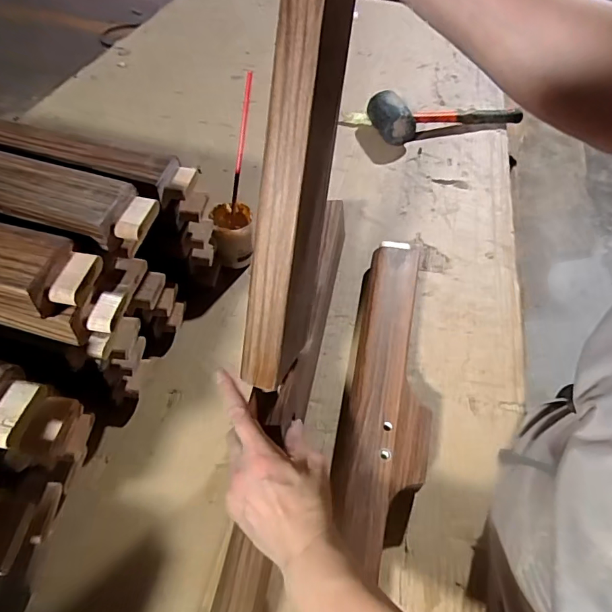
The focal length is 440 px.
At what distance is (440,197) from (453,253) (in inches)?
6.03

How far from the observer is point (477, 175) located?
34.08 inches

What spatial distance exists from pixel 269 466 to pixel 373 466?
0.140m

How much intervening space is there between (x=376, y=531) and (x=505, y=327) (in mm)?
354

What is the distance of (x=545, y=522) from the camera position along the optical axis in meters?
0.322

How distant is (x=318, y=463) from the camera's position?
0.389 meters

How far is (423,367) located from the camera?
577 millimetres

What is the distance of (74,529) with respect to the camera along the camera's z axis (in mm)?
435

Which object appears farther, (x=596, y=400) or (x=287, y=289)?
(x=287, y=289)

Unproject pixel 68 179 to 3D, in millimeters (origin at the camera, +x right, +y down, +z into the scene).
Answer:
(-213, -113, 395)

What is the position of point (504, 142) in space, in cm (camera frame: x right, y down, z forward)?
(43.4, -35.6, 96.0)

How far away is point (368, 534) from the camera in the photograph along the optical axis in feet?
1.350

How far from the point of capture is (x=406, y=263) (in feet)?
2.132

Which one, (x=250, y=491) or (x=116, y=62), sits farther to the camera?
(x=116, y=62)

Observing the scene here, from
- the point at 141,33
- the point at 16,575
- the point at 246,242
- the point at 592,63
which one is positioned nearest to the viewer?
the point at 592,63

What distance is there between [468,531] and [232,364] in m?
0.323

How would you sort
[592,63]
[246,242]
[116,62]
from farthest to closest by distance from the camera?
[116,62]
[246,242]
[592,63]

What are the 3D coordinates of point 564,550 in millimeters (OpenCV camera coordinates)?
(162, 153, 276)

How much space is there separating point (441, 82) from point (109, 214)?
3.420ft

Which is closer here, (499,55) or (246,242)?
(499,55)

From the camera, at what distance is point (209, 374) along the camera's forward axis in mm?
548

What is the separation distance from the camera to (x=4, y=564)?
332mm

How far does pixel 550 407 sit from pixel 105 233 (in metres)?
0.472
